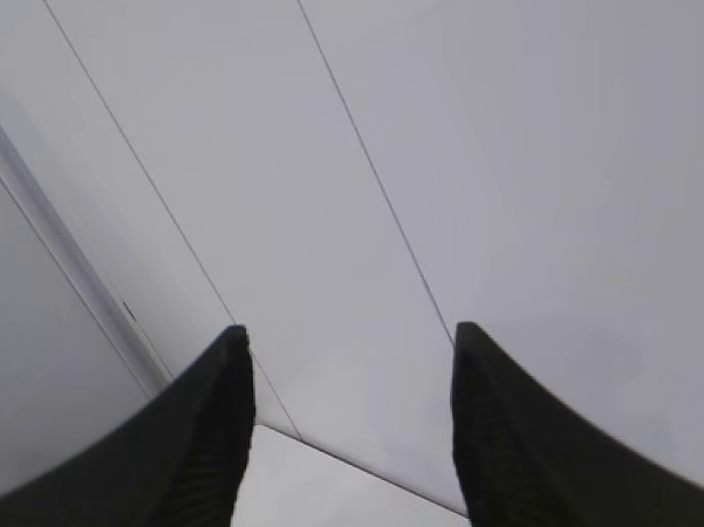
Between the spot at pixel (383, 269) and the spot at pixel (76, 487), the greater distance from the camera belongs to the spot at pixel (383, 269).
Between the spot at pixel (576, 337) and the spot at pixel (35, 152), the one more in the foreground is the spot at pixel (576, 337).
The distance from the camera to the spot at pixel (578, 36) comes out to 236 millimetres.
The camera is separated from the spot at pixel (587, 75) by 242 millimetres.
